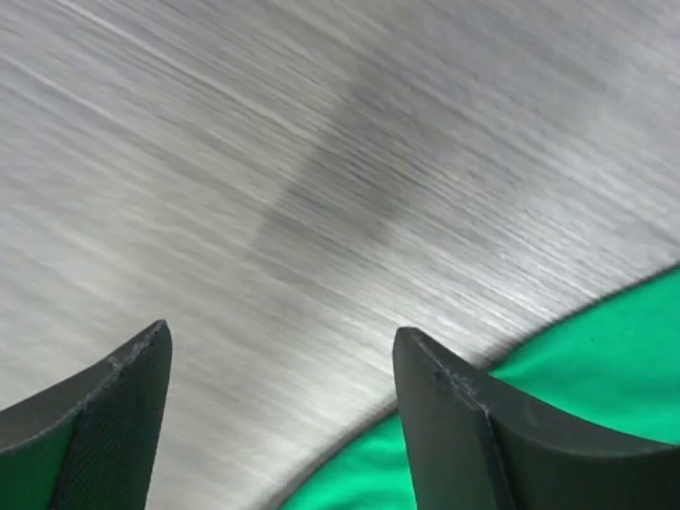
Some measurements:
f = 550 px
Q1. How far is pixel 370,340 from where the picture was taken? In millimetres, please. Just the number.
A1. 190

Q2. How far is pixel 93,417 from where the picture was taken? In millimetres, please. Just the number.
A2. 85

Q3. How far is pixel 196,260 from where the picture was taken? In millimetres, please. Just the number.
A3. 182

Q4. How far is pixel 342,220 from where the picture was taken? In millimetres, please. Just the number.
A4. 173

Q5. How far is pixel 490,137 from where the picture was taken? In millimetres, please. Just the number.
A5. 161

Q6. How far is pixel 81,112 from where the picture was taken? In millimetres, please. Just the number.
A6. 164

